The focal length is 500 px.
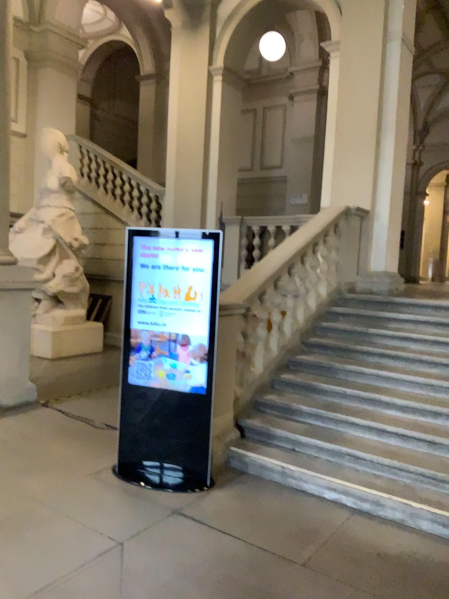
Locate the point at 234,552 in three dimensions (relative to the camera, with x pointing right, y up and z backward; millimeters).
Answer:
(46, -1408, -2773)

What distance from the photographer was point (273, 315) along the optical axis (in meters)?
4.78

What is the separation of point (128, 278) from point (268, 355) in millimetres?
1683

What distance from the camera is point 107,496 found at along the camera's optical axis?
334 cm

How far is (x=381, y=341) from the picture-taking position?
489cm

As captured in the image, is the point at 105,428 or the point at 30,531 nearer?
the point at 30,531

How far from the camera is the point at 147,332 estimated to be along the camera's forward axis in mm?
3686

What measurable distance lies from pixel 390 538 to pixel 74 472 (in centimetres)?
220

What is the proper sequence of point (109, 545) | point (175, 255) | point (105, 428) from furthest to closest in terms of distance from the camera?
1. point (105, 428)
2. point (175, 255)
3. point (109, 545)

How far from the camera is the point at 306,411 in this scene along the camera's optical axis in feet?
14.0

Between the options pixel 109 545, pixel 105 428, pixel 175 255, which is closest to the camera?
pixel 109 545

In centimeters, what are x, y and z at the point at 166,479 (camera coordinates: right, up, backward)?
(-42, -128, -354)

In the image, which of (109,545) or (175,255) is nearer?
(109,545)

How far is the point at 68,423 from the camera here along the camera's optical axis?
15.2 ft

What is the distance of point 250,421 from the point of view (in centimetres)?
428

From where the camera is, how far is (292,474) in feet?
11.8

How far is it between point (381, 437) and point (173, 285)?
6.32ft

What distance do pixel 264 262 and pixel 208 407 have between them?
1.62 meters

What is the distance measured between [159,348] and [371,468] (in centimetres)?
174

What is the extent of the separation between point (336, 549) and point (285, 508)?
509 millimetres

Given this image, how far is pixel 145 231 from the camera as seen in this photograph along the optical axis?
369 cm

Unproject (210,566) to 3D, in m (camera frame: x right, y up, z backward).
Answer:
(-0.08, -1.41, -2.63)
